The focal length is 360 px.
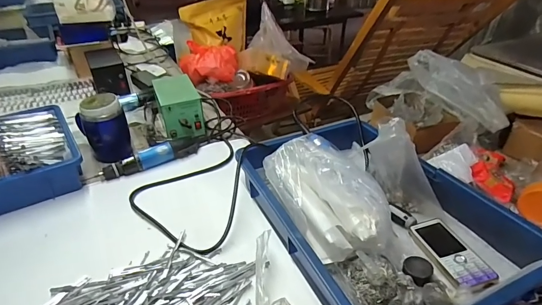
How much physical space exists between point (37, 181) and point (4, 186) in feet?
0.170

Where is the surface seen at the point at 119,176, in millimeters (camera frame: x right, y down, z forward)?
(-316, 50, 723)

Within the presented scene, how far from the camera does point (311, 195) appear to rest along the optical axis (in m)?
0.519

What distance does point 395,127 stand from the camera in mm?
547

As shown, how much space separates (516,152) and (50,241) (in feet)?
3.112

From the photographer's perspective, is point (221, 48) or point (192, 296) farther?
point (221, 48)

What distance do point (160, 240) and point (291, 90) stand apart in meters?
1.326

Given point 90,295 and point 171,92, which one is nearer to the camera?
point 90,295

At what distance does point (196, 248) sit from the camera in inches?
21.88

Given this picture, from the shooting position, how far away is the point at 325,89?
64.74 inches

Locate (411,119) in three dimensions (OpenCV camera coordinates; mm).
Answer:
(324, -75, 860)

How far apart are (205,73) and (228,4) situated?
0.336 meters

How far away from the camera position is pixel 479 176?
0.667 meters

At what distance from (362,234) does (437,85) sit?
53.2 cm

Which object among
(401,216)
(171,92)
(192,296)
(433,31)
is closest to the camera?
(192,296)

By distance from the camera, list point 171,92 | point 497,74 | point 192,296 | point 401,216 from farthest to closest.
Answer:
point 497,74, point 171,92, point 401,216, point 192,296

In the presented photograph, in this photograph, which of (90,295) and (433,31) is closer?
(90,295)

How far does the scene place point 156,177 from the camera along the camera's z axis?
0.725 m

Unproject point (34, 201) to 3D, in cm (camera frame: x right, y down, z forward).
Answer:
(-44.5, 9.1, 64.0)

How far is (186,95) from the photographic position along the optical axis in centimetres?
83.4

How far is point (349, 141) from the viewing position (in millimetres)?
800

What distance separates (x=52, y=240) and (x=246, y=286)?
0.348 m

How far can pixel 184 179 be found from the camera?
0.713m
